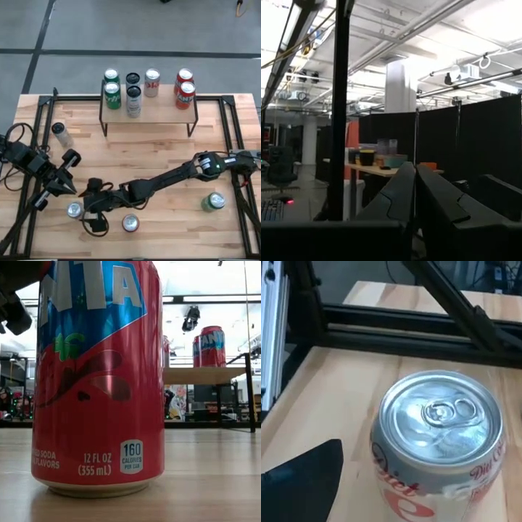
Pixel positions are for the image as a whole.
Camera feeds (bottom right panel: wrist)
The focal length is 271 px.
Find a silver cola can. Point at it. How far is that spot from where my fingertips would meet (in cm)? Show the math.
Where the fingertips would meet: pixel (449, 453), depth ≈ 10.9 cm
Silver cola can: pixel (437, 456), depth ≈ 10.5 cm
Forward = object depth − fingertip depth = 10.5 − 10.9 = -0.4 cm
Right of the fingertips ≈ -0.5 cm
Down from the fingertips ≈ 0.0 cm
Distance = √(forward² + right² + down²) = √((-0.4)² + (-0.5)² + 0.0²) = 0.6 cm
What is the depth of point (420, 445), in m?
0.107
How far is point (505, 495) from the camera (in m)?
0.222
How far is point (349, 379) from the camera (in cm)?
30.6
